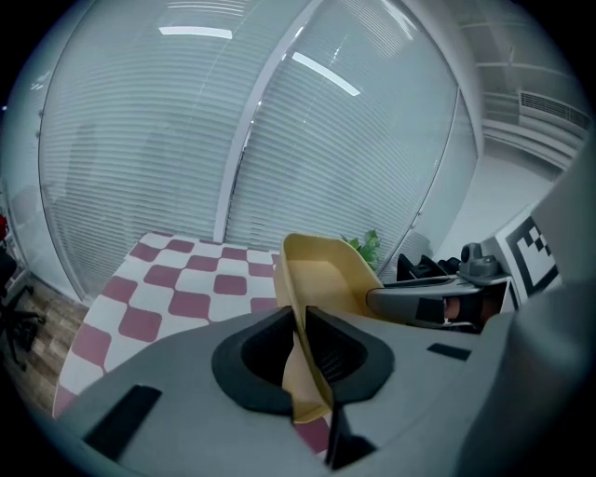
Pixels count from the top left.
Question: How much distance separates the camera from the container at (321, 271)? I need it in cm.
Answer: That's 17.5 cm.

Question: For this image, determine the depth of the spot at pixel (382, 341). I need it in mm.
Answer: The camera is 52 mm from the spot at pixel (382, 341).

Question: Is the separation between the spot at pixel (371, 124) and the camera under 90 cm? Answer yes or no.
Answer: Yes

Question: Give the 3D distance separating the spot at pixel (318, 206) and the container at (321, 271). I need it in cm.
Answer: About 42.0 cm, straight-line.

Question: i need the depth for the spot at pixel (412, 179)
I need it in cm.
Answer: The camera is 64.0 cm from the spot at pixel (412, 179).

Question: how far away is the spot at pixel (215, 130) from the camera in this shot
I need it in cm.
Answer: Its depth is about 31.8 cm.

